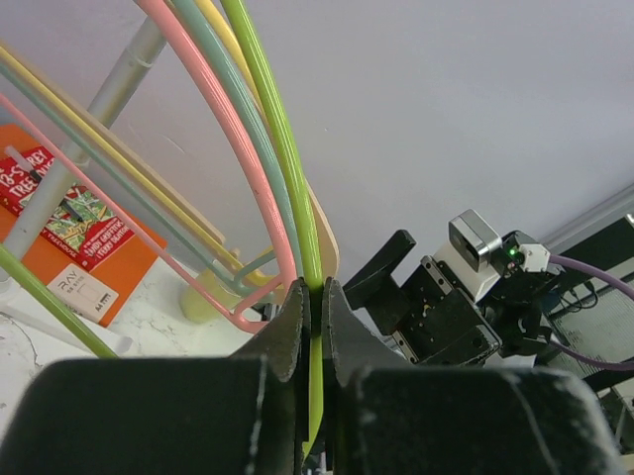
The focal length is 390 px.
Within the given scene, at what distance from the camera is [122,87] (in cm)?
31.0

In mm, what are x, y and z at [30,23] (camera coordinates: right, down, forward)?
(-419, -309, 551)

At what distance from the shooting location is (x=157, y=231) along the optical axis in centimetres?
74.2

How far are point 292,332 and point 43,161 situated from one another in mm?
678

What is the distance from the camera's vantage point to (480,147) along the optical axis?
678 mm

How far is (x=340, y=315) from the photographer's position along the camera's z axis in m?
0.106

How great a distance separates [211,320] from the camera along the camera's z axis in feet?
2.283

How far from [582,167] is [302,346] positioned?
0.801 metres

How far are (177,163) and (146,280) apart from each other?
8.26 inches

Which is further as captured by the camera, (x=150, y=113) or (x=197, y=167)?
(x=197, y=167)

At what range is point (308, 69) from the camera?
595 millimetres

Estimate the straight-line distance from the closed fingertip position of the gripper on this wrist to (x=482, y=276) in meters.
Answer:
0.230

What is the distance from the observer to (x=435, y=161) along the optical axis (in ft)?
2.270

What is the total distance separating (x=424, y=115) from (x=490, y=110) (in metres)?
0.110

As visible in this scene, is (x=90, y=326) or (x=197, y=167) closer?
(x=90, y=326)

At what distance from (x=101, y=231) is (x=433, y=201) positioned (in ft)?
1.903

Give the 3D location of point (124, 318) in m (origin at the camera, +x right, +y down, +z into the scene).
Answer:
(-0.301, 0.120, 0.584)

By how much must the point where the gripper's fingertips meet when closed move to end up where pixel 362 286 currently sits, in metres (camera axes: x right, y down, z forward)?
(0.040, 0.028, 0.231)

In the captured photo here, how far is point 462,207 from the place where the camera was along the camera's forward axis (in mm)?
750

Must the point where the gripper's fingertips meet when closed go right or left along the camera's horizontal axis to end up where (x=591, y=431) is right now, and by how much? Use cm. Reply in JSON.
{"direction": "right", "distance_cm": 2.4}

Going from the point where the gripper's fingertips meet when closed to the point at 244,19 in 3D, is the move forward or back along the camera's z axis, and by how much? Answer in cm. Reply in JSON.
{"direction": "back", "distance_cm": 4.2}

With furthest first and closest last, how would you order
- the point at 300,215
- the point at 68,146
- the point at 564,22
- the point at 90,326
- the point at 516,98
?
1. the point at 516,98
2. the point at 564,22
3. the point at 90,326
4. the point at 68,146
5. the point at 300,215

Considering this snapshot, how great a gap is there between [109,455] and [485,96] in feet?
2.308

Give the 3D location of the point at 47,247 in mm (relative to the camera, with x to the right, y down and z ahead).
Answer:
(-388, 13, 541)

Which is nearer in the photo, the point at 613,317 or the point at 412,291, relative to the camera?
the point at 412,291

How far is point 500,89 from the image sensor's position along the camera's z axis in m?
0.619

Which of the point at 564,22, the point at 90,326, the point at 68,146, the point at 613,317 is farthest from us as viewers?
the point at 613,317
